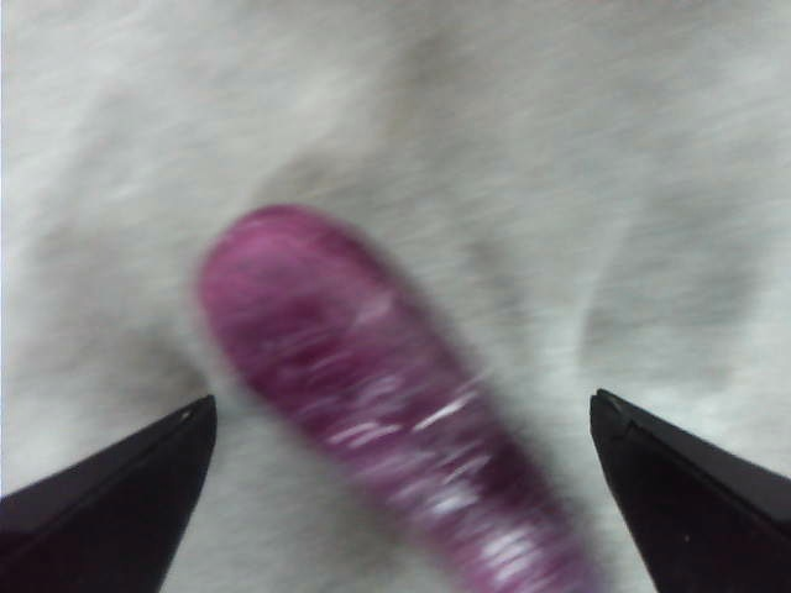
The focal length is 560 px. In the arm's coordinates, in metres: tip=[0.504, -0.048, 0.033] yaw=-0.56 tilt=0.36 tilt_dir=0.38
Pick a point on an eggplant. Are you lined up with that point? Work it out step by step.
Eggplant: pixel (383, 408)
Spot straight below the gripper: (404, 411)
Error right in the image ≈ -0.009 m
Error up in the image ≈ 0.007 m
Image right, in the arm's axes = (cos(yaw), sin(yaw)) = (cos(-0.56), sin(-0.56)) = (0.847, -0.531)
Image up, in the arm's axes = (-sin(yaw), cos(yaw)) = (0.531, 0.847)
Move = error right · image right + error up · image up = -0.009 · (0.847, -0.531) + 0.007 · (0.531, 0.847) = (-0.004, 0.011) m
New position = tip + move = (0.504, -0.048) + (-0.004, 0.011) = (0.500, -0.037) m
Distance to move = √((-0.004)² + 0.011²) = 0.012 m
Lined up (within 0.02 m)? 0.012 < 0.02, so yes
